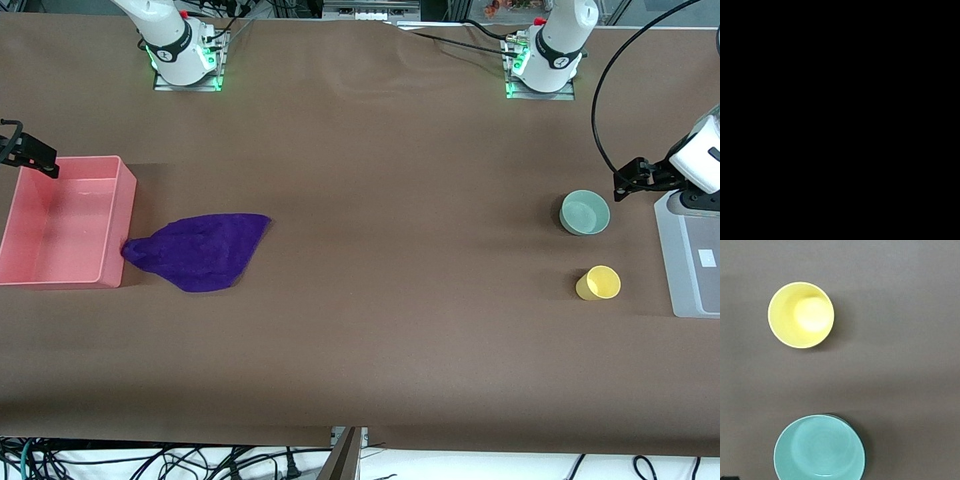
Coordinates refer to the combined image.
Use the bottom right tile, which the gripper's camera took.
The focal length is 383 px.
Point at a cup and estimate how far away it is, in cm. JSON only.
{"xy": [801, 315], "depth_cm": 52.2}
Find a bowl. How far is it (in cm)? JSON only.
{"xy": [820, 460], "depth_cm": 54.4}
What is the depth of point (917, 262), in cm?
51.5
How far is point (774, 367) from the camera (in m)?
0.532
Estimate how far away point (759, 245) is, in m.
0.515
